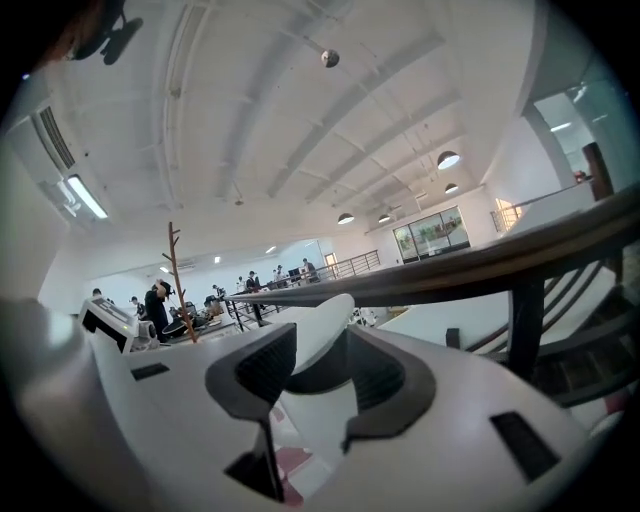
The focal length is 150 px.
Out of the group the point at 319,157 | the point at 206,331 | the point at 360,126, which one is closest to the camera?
the point at 206,331

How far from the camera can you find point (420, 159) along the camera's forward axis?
12.473 feet

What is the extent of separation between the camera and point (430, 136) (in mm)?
2953

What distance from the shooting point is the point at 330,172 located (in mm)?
4304

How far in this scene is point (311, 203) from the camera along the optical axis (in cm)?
533.4

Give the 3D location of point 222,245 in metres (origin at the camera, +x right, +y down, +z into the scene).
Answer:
(-2.662, -0.198, 3.633)

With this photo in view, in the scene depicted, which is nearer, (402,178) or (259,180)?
(259,180)

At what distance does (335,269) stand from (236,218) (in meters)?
3.653

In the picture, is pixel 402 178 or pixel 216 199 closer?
pixel 216 199

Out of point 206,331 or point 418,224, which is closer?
point 206,331

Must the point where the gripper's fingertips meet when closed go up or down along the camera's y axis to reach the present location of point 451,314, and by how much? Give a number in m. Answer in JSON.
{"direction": "down", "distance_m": 0.632}

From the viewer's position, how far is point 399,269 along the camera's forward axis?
0.925ft

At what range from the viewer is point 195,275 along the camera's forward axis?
4040 mm

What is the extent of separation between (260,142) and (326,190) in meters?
2.804

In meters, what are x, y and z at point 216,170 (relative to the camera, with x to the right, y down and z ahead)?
(-2.314, -1.818, 2.687)

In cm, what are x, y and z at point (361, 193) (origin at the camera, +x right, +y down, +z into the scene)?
(151.1, -224.5, 538.3)

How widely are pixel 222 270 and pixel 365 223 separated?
5.812 m

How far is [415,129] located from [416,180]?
100.60 inches

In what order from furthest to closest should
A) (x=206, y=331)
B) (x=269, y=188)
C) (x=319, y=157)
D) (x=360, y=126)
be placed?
(x=269, y=188)
(x=319, y=157)
(x=360, y=126)
(x=206, y=331)

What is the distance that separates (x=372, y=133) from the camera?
3.023 m

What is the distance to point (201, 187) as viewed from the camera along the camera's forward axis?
9.442 feet

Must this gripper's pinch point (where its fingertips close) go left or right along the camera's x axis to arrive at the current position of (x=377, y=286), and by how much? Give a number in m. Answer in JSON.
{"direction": "right", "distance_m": 0.129}

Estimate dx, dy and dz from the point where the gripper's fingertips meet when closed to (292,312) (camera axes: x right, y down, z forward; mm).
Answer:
(-769, 1547, 3739)

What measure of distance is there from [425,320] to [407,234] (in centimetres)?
457.7

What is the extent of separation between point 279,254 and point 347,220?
2652 millimetres

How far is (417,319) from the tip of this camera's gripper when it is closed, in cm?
202.0

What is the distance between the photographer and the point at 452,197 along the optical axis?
163.07 inches
